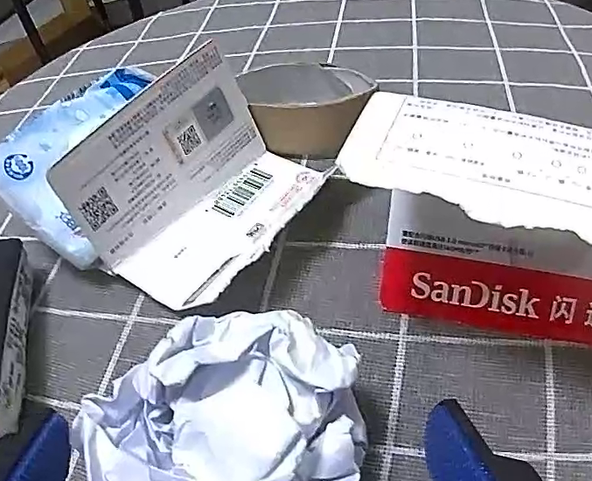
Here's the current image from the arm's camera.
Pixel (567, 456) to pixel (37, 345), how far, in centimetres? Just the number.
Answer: 16.0
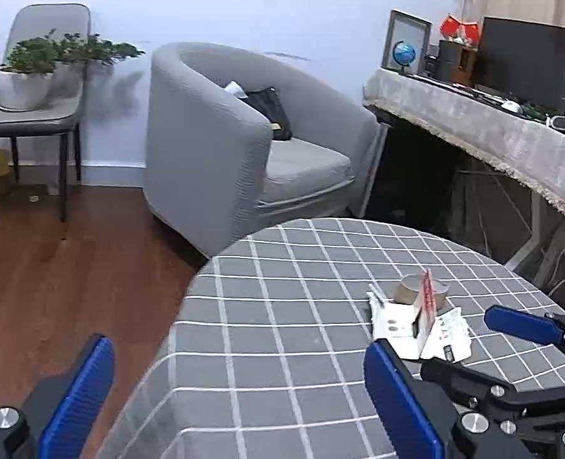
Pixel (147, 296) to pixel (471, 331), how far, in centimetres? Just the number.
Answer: 92.4
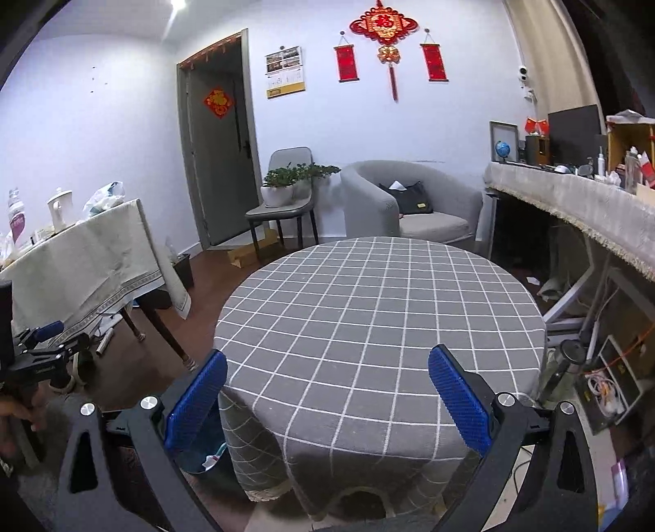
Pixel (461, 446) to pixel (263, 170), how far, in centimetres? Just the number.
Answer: 210.0
